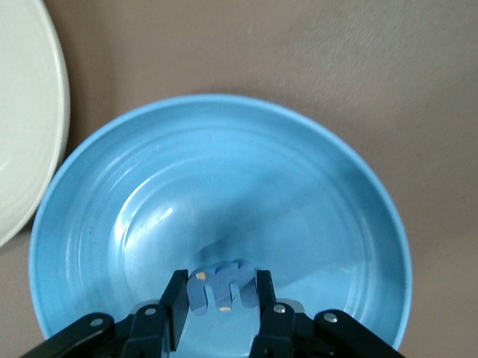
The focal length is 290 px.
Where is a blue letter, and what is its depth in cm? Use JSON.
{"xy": [222, 283], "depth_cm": 14.4}
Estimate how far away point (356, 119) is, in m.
0.156
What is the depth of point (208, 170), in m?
0.163
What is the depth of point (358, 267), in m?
0.161
